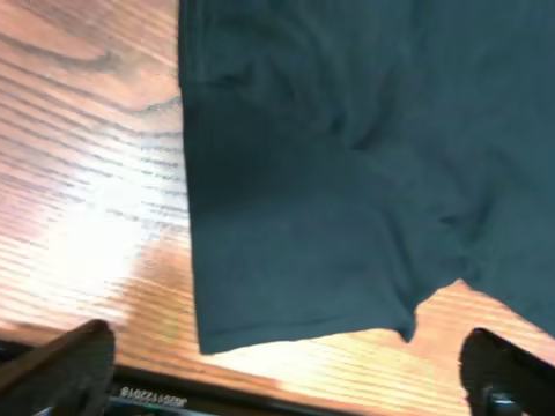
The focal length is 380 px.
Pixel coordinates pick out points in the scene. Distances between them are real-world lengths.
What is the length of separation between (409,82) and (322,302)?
0.503ft

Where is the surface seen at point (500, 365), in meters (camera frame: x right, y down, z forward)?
(0.047, 0.034, 0.077)

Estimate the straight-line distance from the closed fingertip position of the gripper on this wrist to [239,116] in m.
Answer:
0.127

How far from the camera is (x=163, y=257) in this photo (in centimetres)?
23.1

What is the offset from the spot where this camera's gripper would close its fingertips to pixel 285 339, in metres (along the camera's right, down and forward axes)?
(0.003, 0.063, 0.182)

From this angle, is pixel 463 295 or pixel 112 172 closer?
pixel 112 172

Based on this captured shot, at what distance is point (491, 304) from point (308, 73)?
0.748ft

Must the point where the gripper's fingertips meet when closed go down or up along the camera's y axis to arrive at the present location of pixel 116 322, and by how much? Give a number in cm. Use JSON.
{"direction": "down", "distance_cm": 4.3}

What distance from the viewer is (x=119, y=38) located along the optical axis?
0.169 metres

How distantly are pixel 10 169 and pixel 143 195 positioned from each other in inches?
2.58

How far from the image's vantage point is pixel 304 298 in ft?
0.849

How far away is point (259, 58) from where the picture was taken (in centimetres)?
17.8

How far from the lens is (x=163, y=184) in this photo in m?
0.207

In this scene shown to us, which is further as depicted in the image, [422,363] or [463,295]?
[422,363]

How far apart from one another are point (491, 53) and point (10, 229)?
27.4 cm

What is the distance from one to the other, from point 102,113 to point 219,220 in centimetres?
8.2

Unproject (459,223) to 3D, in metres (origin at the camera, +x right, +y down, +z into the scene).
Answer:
(0.118, 0.010, 0.239)

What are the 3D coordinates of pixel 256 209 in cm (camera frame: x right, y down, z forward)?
(-1.2, 0.1, 22.0)

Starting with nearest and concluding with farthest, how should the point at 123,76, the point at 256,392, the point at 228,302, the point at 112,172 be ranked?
the point at 123,76 → the point at 112,172 → the point at 228,302 → the point at 256,392

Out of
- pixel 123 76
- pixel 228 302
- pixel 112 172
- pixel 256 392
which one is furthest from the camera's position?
pixel 256 392

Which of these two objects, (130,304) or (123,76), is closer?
(123,76)

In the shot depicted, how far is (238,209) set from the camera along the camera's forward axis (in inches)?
8.63

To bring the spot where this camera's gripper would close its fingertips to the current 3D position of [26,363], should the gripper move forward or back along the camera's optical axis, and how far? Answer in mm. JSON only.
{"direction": "back", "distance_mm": 25}

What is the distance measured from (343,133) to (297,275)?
100 millimetres

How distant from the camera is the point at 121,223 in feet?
0.710

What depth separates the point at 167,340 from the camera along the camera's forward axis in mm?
267

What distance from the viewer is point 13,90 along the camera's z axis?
176mm
